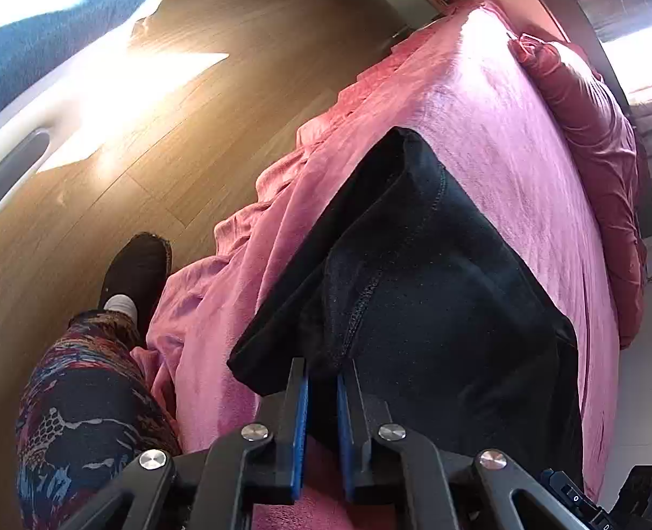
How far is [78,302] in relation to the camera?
1.428 ft

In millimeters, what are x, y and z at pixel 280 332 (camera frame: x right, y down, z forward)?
(-20, 29, 141)

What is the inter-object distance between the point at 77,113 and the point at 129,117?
16.1cm

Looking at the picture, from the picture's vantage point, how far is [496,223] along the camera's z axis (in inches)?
11.93

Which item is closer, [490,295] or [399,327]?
[399,327]

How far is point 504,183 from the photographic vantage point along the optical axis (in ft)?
1.123

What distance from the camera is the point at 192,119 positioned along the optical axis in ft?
2.033

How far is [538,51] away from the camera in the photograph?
2.337 feet

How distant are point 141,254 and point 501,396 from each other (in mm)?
508

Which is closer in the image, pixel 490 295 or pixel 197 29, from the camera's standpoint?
pixel 490 295

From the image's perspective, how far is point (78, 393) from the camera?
0.108 meters

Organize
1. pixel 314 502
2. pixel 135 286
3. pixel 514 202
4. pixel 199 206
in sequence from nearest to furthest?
pixel 314 502 < pixel 514 202 < pixel 135 286 < pixel 199 206

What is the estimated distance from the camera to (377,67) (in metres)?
0.692

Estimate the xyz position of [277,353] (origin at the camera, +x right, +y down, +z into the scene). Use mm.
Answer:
(-21, 38, 138)

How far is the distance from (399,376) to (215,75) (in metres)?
0.787

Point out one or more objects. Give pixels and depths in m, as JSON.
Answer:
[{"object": "black pants", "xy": [437, 290], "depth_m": 0.189}]

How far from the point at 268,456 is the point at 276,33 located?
1071 millimetres

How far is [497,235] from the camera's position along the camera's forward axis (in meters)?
0.240
